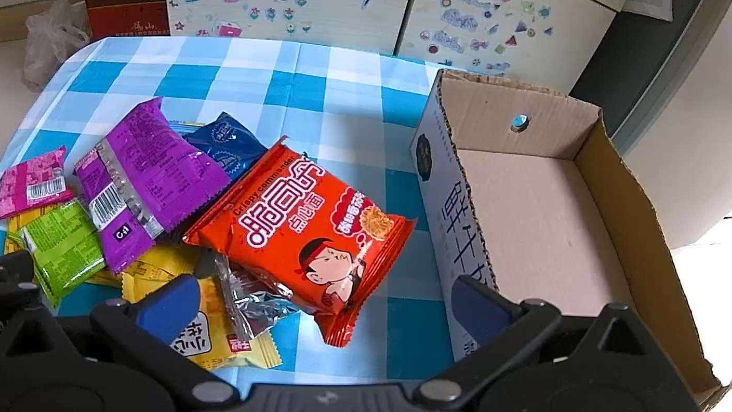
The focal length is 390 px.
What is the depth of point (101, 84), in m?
0.342
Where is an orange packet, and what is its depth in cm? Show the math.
Pixel: (292, 223)
Edges: (224, 194), (377, 286)
Apparent size = √((377 − 224)² + (286 − 194)²) = 179 px
Real size ≈ 9.8 cm
Distance = focal length × real size ÷ apparent size = 390 × 9.8 ÷ 179 = 21.4 cm
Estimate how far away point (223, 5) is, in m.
0.375
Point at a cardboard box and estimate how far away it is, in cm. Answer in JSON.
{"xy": [540, 211], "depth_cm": 29.8}
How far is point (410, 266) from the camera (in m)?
0.264
